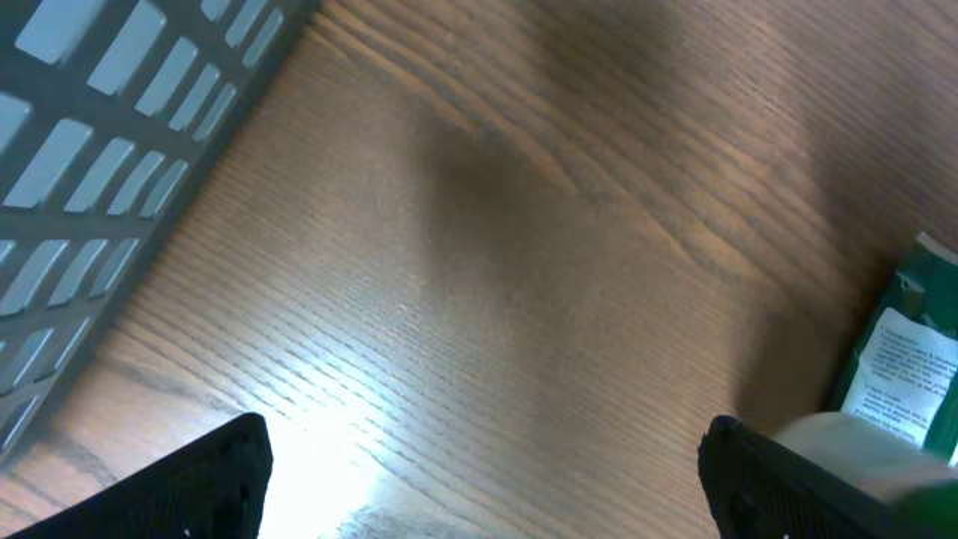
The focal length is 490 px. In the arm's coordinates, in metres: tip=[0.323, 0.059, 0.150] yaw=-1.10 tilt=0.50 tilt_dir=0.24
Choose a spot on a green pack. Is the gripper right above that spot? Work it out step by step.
Green pack: at (895, 391)
Spot straight below the gripper: (441, 341)
Error right in the picture ≈ 0.252 m
Error up in the picture ≈ -0.027 m
Picture right, in the arm's axes = (cos(yaw), sin(yaw)) = (cos(-1.10), sin(-1.10)) = (0.454, -0.891)
Picture up, in the arm's axes = (-sin(yaw), cos(yaw)) = (0.891, 0.454)
Move = error right * picture right + error up * picture up = 0.252 * (0.454, -0.891) + (-0.027) * (0.891, 0.454) = (0.090, -0.237) m
Goal = tip + move = (0.323, 0.059) + (0.090, -0.237) = (0.413, -0.178) m
Length of the move = sqrt(0.090^2 + (-0.237)^2) = 0.254 m
Lined up (within 0.02 m)? 0.254 >= 0.02, so no
